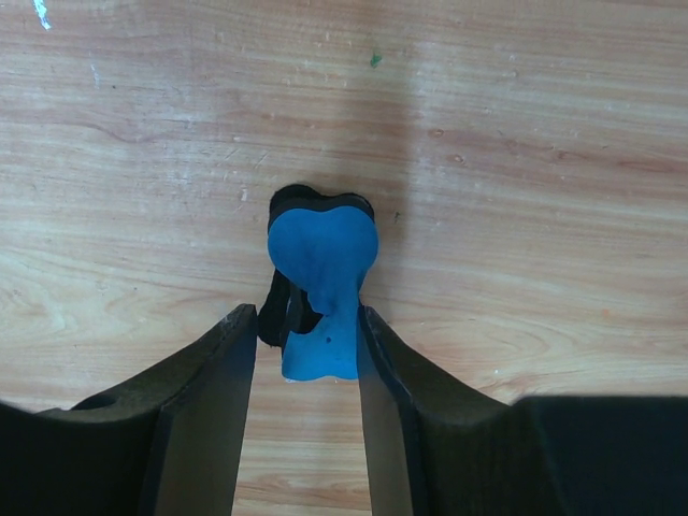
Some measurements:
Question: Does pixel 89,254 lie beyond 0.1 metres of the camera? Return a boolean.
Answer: true

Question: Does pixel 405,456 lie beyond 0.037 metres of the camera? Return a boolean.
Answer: true

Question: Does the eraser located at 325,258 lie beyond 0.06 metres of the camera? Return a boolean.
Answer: true

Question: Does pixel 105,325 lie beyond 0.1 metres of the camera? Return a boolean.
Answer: true

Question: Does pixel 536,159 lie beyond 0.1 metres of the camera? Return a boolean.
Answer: true

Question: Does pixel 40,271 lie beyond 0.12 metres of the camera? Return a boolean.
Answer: true

